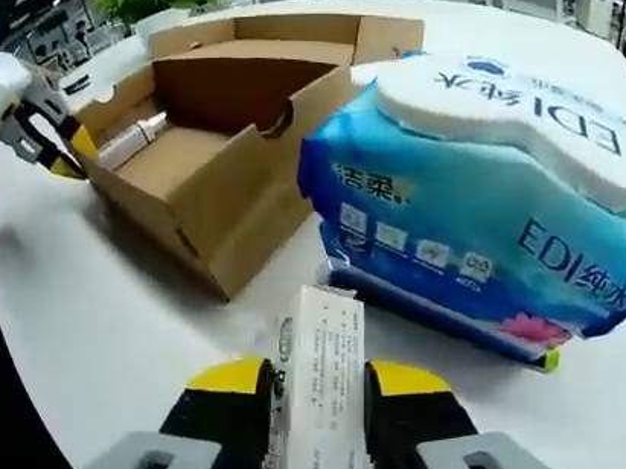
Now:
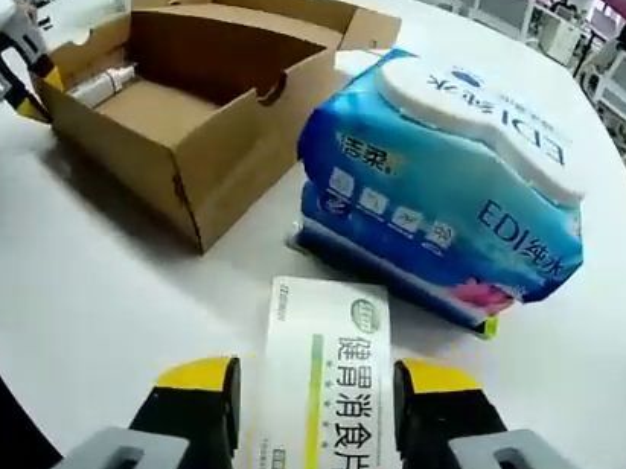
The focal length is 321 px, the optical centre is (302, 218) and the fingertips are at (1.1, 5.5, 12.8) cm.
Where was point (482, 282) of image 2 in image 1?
[533, 317]
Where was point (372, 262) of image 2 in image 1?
[406, 299]
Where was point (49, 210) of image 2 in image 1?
[89, 264]
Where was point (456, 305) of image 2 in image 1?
[508, 340]
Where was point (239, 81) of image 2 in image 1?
[264, 114]
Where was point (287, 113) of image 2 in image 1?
[290, 143]
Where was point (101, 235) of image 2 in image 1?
[134, 286]
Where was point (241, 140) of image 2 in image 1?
[249, 180]
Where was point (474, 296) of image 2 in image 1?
[527, 331]
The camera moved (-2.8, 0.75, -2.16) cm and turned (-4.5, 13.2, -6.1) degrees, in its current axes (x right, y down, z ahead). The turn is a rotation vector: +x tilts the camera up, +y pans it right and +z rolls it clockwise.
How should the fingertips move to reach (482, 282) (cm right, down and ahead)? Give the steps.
In image 1: (533, 317)
Lens distortion: too large to triangulate
Depth by eye ≈ 14.5 cm
Right of the camera ≈ 9.2 cm
Down from the camera ≈ 3.3 cm
Offset = (right, down, depth) - fingertips = (9.2, 3.3, 14.5) - (1.1, 5.5, 12.8) = (8.1, -2.2, 1.7) cm
Would closing now pinch that exact spot? no
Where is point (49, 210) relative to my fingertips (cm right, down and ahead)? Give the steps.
In image 1: (89, 264)
Lens distortion: too large to triangulate
Depth by eye ≈ 21.8 cm
Right of the camera ≈ -22.4 cm
Down from the camera ≈ -0.7 cm
Offset = (right, down, depth) - fingertips = (-22.4, -0.7, 21.8) - (1.1, 5.5, 12.8) = (-23.5, -6.2, 9.0) cm
Would closing now pinch that exact spot? no
